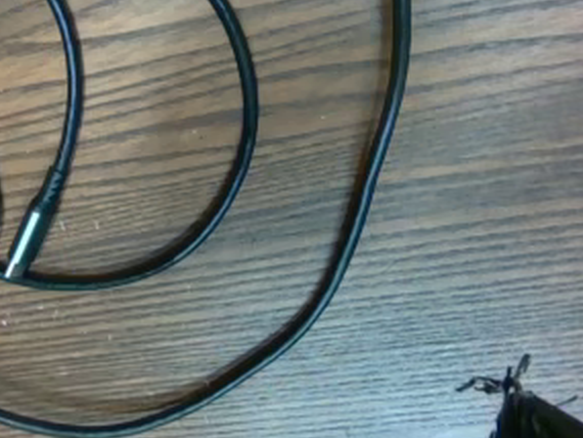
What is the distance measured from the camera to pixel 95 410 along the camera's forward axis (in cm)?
24.8

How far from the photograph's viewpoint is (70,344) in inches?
9.45

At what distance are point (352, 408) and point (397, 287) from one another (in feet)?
0.158

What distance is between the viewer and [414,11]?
0.651 ft

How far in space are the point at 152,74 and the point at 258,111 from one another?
0.119ft

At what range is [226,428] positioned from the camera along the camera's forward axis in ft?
0.810

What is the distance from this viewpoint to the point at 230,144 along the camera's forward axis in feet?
0.701

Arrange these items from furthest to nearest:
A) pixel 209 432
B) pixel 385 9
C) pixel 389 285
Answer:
pixel 209 432 → pixel 389 285 → pixel 385 9

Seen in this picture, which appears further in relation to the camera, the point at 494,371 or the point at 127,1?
the point at 494,371

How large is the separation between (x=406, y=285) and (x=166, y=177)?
0.086 meters

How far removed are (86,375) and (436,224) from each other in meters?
0.137

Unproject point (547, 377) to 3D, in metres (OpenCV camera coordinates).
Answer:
(0.082, 0.051, 0.233)

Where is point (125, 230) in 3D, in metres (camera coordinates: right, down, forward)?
(-0.057, 0.004, 0.225)

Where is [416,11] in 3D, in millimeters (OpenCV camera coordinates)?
(36, -61, 198)

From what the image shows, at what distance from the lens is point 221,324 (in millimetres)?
234

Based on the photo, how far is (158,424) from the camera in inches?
9.66

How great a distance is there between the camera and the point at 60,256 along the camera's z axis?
229mm

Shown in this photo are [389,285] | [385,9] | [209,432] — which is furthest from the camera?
[209,432]

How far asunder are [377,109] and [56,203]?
11.2 cm

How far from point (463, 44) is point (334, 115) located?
0.140 ft

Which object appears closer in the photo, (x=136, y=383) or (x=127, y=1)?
(x=127, y=1)

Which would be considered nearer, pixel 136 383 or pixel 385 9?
pixel 385 9

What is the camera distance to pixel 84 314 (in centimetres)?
23.6
